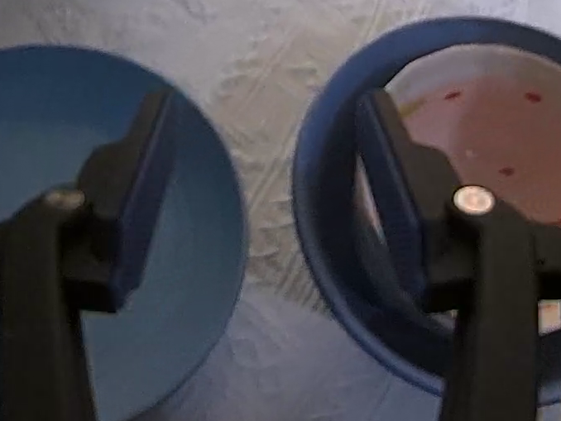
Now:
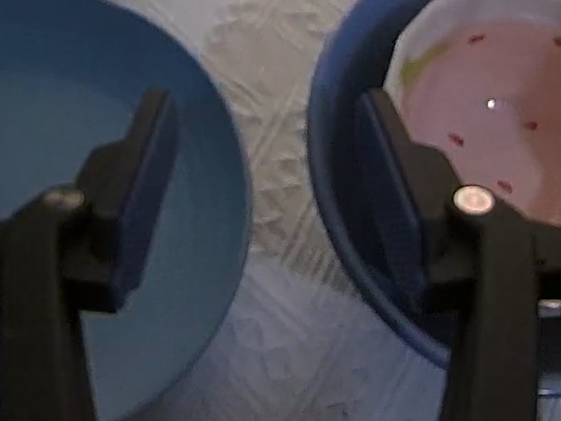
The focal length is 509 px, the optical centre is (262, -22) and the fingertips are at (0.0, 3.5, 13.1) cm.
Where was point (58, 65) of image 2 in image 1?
[79, 114]
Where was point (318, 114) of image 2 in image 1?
[309, 160]
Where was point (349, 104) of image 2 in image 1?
[340, 141]
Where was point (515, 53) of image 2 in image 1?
[490, 107]
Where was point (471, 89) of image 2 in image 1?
[448, 140]
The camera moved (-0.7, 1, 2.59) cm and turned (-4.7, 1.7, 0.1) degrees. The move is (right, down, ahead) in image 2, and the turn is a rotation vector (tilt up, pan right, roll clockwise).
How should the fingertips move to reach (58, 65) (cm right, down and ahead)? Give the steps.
Same point in image 1: (79, 114)
Lens distortion: too large to triangulate
Depth by eye ≈ 21.5 cm
Right of the camera ≈ -9.3 cm
Down from the camera ≈ 4.0 cm
Offset = (right, down, depth) - fingertips = (-9.3, 4.0, 21.5) - (0.0, 3.5, 13.1) = (-9.3, 0.5, 8.4) cm
Between the fingers? no
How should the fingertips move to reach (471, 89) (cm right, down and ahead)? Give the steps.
Same point in image 1: (448, 140)
Lens distortion: noticeable, but triangulation still works here
With the camera's turn undone = (448, 140) rotated by (4.7, -1.7, -0.1) degrees = (427, 93)
Parallax in x = 427 - 471 = -44 px
Pixels from centre = 427 - 262 = 165 px
Depth = (focal length * move right - pixels from centre * move ahead) / parallax = (509 * (-0.7) - 165 * 2.59) / (-44) = (-356.3 - 427.35) / (-44) = -783.65 / (-44) = 17.8 cm
Right of the camera ≈ 7.9 cm
Down from the camera ≈ 4.2 cm
Offset = (right, down, depth) - fingertips = (7.9, 4.2, 17.8) - (0.0, 3.5, 13.1) = (7.9, 0.7, 4.7) cm
Between the fingers? no
